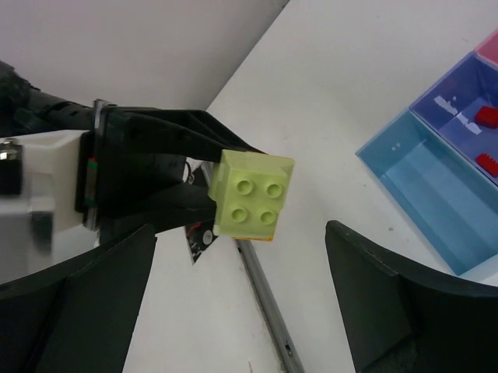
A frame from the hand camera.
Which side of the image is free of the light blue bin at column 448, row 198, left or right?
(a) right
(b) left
b

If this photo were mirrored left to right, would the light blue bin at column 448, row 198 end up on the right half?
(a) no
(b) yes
a

